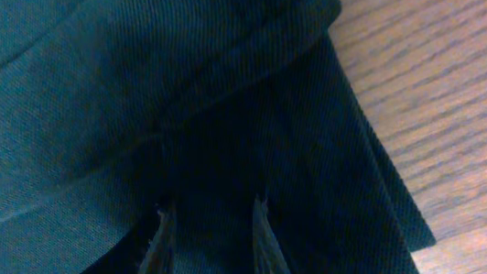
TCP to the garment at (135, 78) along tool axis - 0.8 inches.
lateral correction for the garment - 1.0 inches left.
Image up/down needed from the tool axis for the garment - Up.
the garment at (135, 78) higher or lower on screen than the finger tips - Higher.
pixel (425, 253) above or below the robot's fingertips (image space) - Below.
